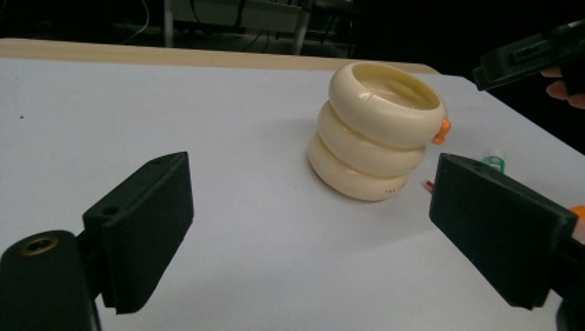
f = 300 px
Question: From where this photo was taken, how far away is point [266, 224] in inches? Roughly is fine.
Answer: Roughly 9 inches.

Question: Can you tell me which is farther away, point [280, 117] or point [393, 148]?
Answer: Point [280, 117], by depth.

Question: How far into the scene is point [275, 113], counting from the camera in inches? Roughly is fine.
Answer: Point [275, 113] sits about 14 inches away.

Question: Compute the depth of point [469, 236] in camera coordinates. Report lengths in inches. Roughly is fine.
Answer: I'd say 4 inches.

